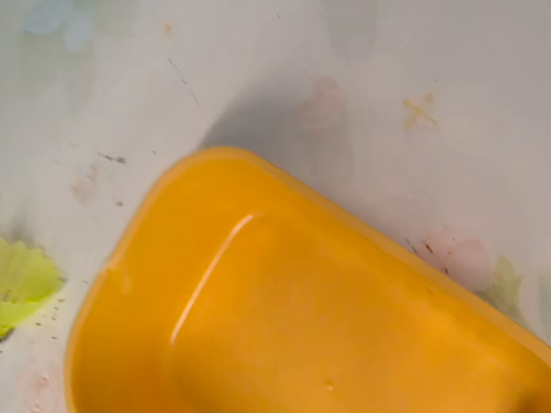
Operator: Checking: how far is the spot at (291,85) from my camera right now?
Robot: 30.7 centimetres
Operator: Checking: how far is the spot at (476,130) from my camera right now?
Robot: 24.0 centimetres
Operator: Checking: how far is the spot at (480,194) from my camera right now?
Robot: 23.0 centimetres
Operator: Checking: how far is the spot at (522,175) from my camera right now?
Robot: 22.1 centimetres
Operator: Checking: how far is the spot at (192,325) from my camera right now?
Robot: 29.4 centimetres
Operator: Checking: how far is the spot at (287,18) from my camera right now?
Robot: 32.2 centimetres
